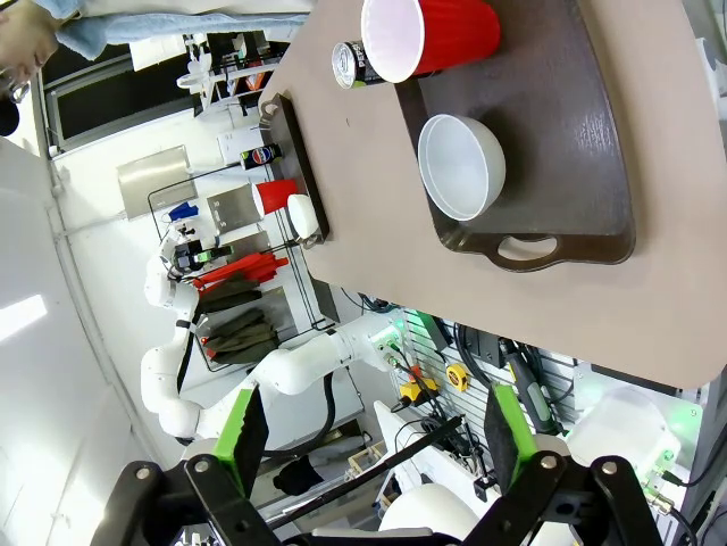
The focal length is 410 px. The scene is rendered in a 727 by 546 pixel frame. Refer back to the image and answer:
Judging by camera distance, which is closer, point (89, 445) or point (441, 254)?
point (441, 254)

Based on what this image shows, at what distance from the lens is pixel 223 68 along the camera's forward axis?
8.560ft

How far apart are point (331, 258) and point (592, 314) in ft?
2.517

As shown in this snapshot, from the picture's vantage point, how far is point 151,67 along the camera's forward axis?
3.517m

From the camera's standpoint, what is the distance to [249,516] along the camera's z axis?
0.081 metres

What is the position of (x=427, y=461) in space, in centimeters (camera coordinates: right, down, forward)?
(20.4, 57.9, 122.9)

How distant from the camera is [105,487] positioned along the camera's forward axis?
8.889 ft

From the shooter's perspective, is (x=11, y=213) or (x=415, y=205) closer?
(x=415, y=205)

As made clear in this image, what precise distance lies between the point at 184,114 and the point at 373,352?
3.680 metres

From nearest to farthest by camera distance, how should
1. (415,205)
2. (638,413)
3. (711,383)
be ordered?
1. (711,383)
2. (638,413)
3. (415,205)

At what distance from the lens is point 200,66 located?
250.1cm

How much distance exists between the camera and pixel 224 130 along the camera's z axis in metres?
3.847

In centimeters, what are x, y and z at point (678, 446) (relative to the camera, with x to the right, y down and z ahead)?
(43.3, 22.7, 41.3)

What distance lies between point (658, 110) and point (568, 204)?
0.133 metres

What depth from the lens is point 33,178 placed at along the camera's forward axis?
298.8 cm

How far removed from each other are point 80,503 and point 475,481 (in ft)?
9.910

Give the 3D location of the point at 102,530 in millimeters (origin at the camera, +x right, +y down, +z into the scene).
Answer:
(-63, 60, 71)

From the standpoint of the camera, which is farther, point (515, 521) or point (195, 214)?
point (195, 214)

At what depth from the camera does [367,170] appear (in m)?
0.701

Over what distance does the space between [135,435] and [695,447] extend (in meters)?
4.635

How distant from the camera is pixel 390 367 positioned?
1.186 m

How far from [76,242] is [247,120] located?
2197 millimetres

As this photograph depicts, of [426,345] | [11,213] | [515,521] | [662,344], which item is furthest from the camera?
[11,213]
